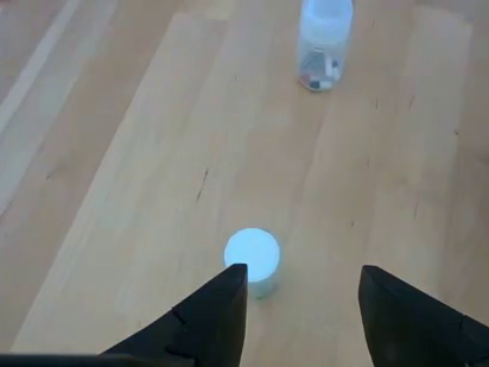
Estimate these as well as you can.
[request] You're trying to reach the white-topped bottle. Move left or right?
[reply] right
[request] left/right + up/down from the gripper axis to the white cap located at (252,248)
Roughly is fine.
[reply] 2 cm left; 2 cm down
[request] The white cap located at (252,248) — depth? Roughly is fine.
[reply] around 18 cm
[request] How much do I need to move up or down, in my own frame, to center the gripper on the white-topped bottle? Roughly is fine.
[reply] 9 cm up
